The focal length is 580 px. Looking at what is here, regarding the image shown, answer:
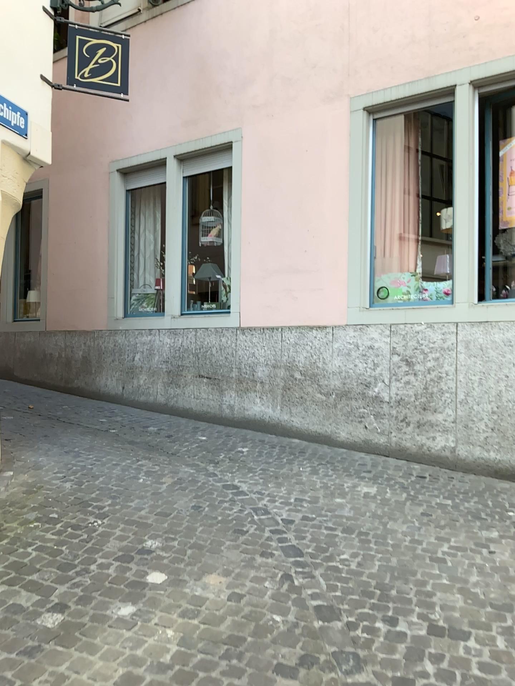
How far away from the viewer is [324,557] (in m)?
3.14

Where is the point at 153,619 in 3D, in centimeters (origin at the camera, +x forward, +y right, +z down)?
(245, -45, 118)

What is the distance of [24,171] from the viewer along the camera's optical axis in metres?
4.34

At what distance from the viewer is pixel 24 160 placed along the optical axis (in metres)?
4.34

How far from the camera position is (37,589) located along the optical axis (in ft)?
8.75

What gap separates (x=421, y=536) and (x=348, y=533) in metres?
0.43

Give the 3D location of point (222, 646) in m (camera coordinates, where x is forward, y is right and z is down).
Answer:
(2.29, -0.14, 1.22)

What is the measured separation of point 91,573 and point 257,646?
0.97 metres

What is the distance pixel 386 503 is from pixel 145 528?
169 centimetres

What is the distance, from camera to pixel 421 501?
161 inches

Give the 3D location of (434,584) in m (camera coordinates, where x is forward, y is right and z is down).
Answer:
(2.84, 0.87, 1.20)

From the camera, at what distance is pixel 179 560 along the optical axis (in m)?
3.02

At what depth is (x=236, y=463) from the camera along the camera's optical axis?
4.88 m

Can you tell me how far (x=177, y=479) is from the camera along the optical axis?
4.34m

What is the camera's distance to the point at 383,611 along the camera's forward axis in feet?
8.49
